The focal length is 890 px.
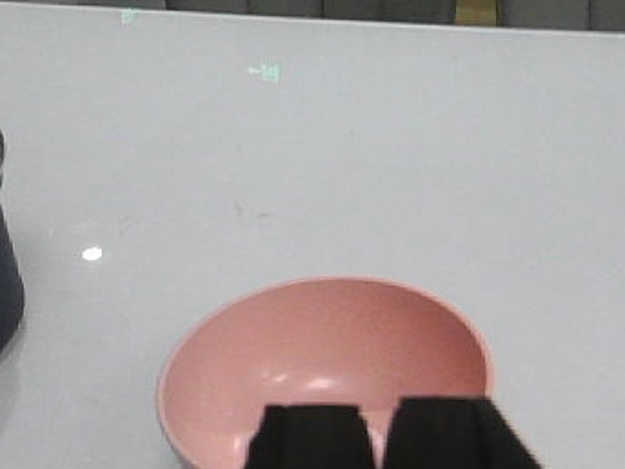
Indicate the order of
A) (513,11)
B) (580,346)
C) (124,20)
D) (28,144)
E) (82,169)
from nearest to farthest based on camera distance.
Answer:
(580,346) → (82,169) → (28,144) → (124,20) → (513,11)

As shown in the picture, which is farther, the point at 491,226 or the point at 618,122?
the point at 618,122

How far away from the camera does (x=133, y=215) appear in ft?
1.990

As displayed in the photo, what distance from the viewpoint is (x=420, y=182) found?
614mm

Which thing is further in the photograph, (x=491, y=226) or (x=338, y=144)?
(x=338, y=144)

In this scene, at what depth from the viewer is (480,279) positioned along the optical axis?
1.676ft

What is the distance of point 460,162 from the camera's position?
635mm

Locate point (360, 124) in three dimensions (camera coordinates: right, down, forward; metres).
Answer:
(0.038, -0.087, 0.705)

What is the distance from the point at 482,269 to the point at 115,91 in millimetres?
418

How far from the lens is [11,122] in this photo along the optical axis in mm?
757

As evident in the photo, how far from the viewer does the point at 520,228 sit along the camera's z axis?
0.555 meters

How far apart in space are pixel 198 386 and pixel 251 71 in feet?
1.576

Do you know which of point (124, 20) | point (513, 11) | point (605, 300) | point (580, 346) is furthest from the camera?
point (513, 11)

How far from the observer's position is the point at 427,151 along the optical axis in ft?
2.143

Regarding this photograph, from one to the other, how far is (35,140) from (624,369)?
49.0 cm

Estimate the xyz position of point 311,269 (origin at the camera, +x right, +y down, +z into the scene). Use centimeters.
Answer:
(0.0, 2.1, 53.3)

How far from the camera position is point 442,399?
11.4 centimetres

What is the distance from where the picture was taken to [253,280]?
1.732 feet

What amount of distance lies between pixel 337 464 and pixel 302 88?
0.694m

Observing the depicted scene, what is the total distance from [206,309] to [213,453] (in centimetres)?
13.6

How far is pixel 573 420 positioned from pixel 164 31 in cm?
65.8

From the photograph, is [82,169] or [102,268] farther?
[82,169]

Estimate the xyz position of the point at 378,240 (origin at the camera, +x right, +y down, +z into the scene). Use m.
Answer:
(0.041, 0.004, 0.554)
